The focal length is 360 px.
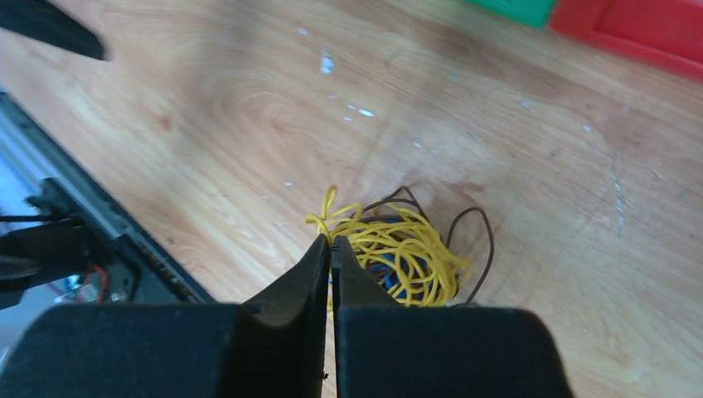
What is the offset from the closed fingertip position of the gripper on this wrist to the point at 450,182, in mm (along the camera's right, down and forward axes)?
(63, -27, 51)

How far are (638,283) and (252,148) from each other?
0.805 feet

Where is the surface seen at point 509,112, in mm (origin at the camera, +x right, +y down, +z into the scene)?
(82, -43, 180)

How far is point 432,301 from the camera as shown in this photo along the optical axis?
20.6 centimetres

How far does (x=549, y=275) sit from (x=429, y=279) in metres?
0.061

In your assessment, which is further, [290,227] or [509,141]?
[290,227]

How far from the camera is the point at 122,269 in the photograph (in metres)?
0.377

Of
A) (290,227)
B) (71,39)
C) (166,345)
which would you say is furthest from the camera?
(290,227)

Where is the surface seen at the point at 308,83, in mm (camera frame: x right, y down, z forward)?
(-26, -75, 235)

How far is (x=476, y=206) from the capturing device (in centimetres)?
19.5

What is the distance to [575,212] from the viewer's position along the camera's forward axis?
0.566 feet

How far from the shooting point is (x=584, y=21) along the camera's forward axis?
0.427 feet

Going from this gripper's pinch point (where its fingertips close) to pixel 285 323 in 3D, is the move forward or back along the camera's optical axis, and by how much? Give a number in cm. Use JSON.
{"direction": "back", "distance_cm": 10.6}

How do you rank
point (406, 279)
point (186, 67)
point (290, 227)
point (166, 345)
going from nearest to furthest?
point (166, 345)
point (406, 279)
point (290, 227)
point (186, 67)

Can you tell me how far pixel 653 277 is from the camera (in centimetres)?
16.2

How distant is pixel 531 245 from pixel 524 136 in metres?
0.056

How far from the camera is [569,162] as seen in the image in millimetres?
170

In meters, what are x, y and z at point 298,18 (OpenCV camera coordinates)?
(-0.033, -0.116, 0.231)

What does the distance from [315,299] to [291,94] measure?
189mm

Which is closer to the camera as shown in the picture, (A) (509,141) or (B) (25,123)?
(A) (509,141)

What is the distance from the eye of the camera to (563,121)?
0.554ft

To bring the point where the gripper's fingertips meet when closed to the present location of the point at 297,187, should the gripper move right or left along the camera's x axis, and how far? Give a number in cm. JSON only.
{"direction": "left", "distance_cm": 3.0}

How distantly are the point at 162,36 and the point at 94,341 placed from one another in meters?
0.335

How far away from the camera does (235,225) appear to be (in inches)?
11.50

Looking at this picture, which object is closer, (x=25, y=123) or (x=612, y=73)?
(x=612, y=73)

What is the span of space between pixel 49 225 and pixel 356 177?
366 millimetres

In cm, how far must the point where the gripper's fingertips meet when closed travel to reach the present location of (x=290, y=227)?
12.0
